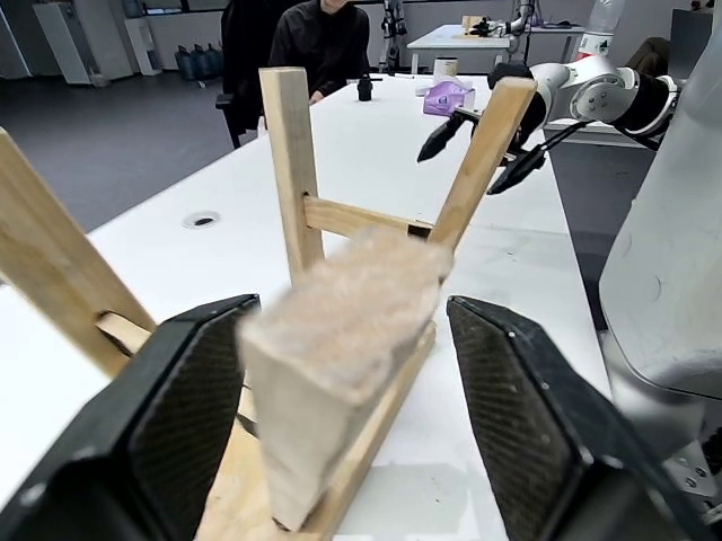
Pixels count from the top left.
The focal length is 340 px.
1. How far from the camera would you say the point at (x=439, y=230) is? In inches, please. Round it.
10 inches.
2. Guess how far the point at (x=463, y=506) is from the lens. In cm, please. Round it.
23 centimetres.
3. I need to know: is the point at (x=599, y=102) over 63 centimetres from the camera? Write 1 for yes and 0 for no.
0
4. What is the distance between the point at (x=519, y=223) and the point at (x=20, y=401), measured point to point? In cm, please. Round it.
61 centimetres.
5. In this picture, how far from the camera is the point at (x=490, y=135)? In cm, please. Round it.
20 centimetres.
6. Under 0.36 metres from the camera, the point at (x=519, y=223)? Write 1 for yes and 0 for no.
0
